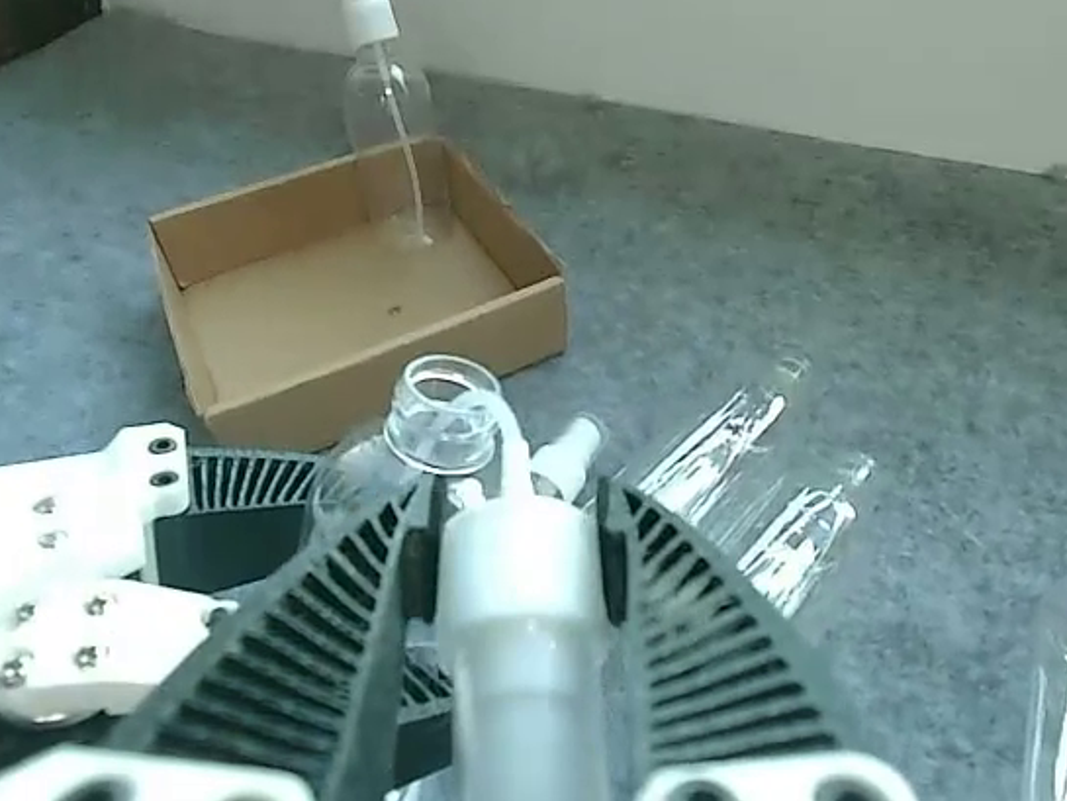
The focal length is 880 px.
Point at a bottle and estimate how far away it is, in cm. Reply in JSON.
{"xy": [388, 108], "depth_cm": 40.4}
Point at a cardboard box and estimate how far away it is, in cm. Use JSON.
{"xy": [296, 314], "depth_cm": 42.5}
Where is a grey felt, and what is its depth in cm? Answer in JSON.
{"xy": [962, 300], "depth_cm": 39.6}
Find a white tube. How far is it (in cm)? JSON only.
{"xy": [523, 629], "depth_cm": 10.7}
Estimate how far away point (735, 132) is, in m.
0.515
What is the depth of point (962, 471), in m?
0.329
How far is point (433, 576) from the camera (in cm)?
12.0
